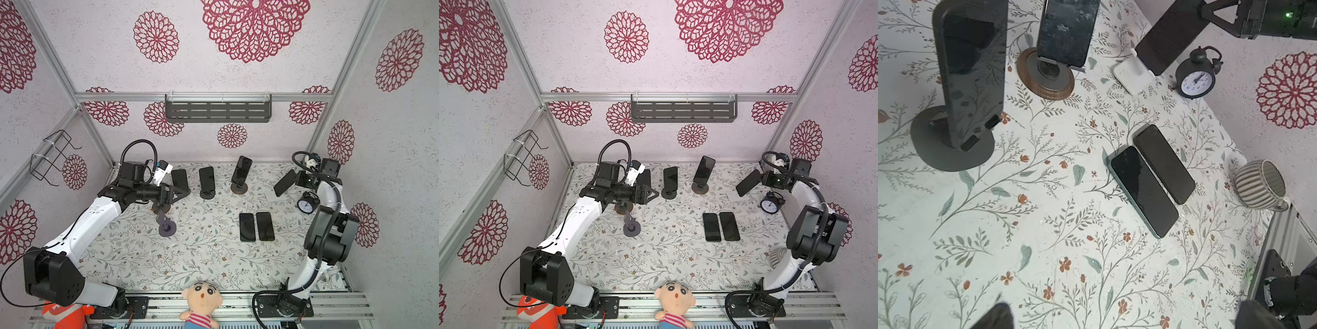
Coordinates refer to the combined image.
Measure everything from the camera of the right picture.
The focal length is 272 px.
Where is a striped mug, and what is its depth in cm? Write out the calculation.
Location: (1261, 183)
Edges: (1236, 193), (1284, 182)
Apparent size = √((1284 - 1236)² + (193 - 182)²) = 49 px
True size ≈ 11.0 cm
Depth = focal length × true size / apparent size = 272 × 11.0 / 49 = 61.1 cm
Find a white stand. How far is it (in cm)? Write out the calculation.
Location: (1133, 73)
Edges: (1122, 60), (1144, 89)
Apparent size = √((1144 - 1122)² + (89 - 60)²) = 36 px
True size ≈ 7.3 cm
Depth = focal length × true size / apparent size = 272 × 7.3 / 36 = 55.2 cm
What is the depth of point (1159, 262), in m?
0.429
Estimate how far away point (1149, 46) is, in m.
0.533
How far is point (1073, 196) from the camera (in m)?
0.389
